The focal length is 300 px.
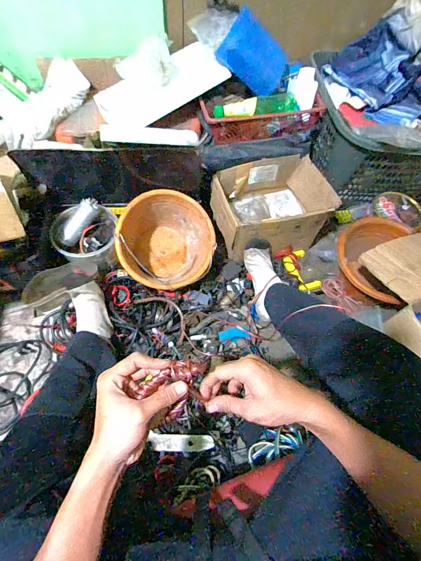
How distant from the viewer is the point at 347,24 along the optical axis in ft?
2.86

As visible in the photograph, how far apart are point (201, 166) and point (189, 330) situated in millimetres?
470

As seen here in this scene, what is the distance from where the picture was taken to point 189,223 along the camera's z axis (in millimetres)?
868

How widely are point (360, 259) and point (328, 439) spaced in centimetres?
54.0

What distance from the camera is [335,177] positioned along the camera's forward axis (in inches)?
35.71

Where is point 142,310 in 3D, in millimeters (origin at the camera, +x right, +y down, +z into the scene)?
(-178, 78, 779)

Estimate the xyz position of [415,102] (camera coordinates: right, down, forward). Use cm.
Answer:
(58.3, -50.8, 84.9)

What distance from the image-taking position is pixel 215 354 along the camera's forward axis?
724mm

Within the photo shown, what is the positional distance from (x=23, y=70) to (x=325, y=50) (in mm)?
865

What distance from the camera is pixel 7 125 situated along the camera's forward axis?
0.76 meters

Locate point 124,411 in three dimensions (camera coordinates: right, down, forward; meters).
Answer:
(-0.089, 0.136, 0.309)

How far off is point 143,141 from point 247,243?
1.181 feet

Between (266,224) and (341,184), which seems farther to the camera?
(341,184)

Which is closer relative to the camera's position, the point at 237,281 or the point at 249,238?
the point at 249,238

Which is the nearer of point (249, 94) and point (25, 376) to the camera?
point (25, 376)

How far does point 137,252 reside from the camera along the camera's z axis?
0.82m

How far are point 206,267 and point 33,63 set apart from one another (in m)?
0.73

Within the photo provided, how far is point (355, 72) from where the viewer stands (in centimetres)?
87.6

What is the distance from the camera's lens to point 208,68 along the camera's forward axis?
2.585 ft

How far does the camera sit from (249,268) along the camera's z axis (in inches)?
32.94

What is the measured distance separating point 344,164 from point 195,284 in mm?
548
